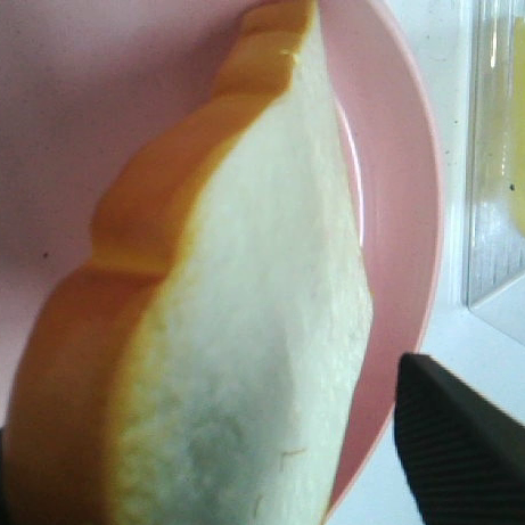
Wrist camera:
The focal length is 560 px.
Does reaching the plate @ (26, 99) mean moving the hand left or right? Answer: left
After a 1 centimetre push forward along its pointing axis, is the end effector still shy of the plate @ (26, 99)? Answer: yes
